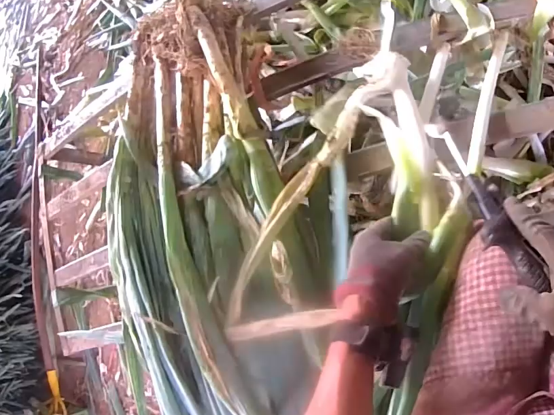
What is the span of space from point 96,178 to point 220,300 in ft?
1.484

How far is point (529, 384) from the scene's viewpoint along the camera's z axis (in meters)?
0.344

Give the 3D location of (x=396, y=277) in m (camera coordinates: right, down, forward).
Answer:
(0.121, 0.071, 0.408)

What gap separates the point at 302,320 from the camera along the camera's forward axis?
51.2 cm

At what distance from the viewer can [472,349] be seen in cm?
36.1

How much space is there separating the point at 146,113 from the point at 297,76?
25.9 cm

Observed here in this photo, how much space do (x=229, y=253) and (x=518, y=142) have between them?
569mm

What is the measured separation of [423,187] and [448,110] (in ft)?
1.176

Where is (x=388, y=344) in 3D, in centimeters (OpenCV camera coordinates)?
(10.9, 13.6, 38.7)

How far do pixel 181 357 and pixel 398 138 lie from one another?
441 mm

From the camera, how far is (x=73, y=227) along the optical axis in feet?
4.084

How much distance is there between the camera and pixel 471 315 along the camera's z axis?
376mm

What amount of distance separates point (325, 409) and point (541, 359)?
0.790 ft

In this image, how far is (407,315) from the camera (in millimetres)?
442

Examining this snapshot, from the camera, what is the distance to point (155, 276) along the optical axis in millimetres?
606

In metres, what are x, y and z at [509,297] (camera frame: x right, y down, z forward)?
(0.205, 0.077, 0.321)

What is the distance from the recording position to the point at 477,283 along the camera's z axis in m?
0.388

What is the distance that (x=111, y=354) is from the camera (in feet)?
3.734
